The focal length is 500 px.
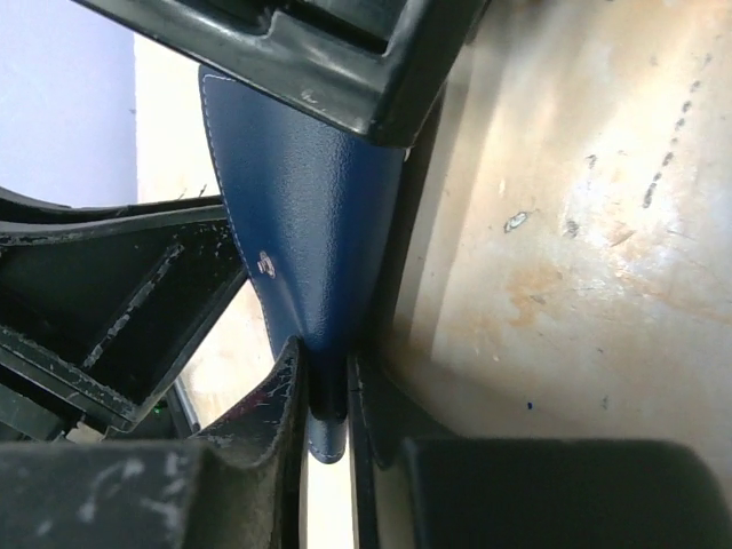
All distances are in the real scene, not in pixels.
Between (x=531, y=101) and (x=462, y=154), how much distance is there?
20 millimetres

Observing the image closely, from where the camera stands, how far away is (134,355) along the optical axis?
0.157 m

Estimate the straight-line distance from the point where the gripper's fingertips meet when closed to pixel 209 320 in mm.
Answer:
48

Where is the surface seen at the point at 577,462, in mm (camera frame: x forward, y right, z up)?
(33, 14, -13)

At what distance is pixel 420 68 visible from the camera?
0.249 ft

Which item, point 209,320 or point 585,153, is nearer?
point 585,153

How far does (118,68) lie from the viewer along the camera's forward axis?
563 mm

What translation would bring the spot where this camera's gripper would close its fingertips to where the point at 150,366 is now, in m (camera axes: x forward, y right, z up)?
(0.011, -0.062, -0.009)

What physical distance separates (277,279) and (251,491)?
0.093 meters

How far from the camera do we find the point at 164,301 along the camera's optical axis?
0.159 metres

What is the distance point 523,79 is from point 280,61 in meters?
0.047

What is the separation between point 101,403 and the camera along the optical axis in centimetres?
15.0

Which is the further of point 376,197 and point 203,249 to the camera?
point 203,249

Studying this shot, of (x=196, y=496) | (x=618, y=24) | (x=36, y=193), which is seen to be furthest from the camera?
(x=36, y=193)

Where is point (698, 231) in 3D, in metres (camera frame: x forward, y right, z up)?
(0.071, 0.047, 0.006)

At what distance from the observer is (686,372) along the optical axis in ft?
0.241

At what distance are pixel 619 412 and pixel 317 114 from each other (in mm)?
70

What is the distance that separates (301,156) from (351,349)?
5.1cm

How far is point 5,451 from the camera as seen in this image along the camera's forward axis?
0.105ft

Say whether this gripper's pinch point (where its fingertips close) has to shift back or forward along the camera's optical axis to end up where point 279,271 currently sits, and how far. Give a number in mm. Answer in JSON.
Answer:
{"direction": "back", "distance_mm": 18}

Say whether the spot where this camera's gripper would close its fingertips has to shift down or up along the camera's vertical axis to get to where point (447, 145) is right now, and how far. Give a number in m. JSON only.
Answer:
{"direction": "up", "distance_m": 0.051}

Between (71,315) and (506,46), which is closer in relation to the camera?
(506,46)

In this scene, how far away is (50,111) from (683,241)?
65.3 centimetres

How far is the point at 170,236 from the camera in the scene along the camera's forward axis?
0.158 meters

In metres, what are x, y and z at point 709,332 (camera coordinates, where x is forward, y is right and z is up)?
(0.070, 0.048, -0.008)

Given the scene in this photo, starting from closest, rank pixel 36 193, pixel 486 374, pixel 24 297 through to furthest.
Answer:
1. pixel 486 374
2. pixel 24 297
3. pixel 36 193

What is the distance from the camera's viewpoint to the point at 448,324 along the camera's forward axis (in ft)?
0.387
